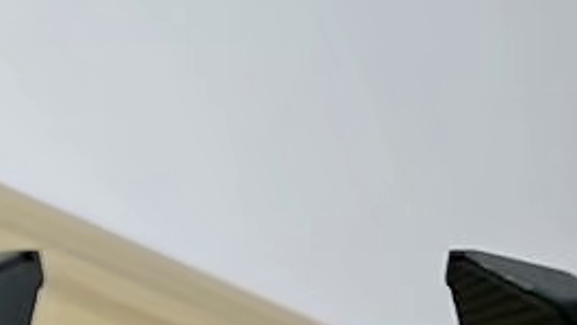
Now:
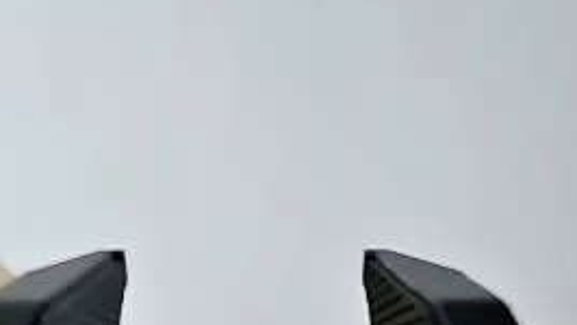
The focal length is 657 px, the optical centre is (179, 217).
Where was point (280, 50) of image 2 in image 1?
out of view
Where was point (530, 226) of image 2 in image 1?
out of view
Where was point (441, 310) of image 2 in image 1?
on the gripper
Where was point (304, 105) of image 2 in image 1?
out of view
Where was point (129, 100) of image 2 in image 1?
out of view
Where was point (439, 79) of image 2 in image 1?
out of view
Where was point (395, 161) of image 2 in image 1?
out of view
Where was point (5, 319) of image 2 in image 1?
on the gripper
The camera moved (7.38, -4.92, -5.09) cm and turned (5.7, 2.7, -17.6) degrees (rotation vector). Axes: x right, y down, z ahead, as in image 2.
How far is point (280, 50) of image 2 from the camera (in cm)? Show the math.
Same point in image 1: out of view, so can't triangulate
Depth by eye: about 66.4 cm
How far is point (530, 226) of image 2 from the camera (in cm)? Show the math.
Same point in image 1: out of view, so can't triangulate
Depth by eye: about 74.8 cm
